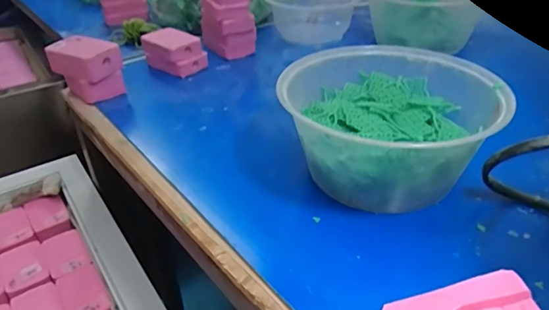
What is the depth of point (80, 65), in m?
0.473
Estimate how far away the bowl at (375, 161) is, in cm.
36.5
